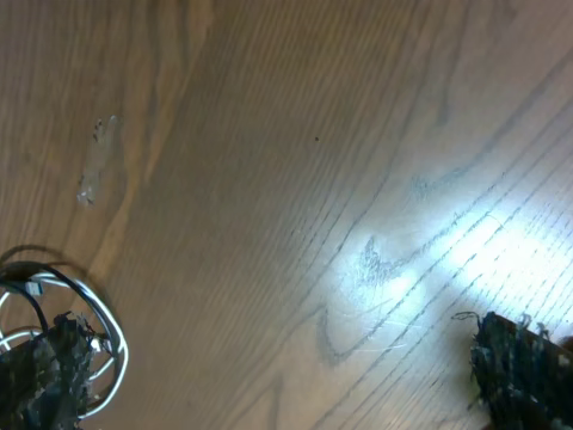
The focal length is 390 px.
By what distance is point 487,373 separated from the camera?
9.1cm

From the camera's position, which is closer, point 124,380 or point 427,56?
point 427,56

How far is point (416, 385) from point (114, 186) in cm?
31.7

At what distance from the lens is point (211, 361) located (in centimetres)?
36.3

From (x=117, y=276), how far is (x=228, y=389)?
0.15m

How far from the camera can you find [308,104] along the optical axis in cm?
28.1

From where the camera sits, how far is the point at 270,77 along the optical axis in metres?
0.28

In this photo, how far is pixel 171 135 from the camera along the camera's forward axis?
296mm

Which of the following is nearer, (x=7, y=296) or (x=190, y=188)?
(x=190, y=188)

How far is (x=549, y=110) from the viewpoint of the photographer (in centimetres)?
27.0

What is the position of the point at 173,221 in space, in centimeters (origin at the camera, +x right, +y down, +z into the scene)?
(-9.4, 0.5, 31.9)

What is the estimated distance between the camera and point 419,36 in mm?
261

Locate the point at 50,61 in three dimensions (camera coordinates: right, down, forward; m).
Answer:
(-0.178, -0.116, 0.284)

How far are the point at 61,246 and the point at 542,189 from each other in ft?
1.29

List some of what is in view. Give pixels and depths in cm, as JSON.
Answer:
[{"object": "coil", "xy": [8, 300], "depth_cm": 36.0}]

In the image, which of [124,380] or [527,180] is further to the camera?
[124,380]

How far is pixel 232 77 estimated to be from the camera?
0.913ft

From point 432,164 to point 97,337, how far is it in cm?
33.7
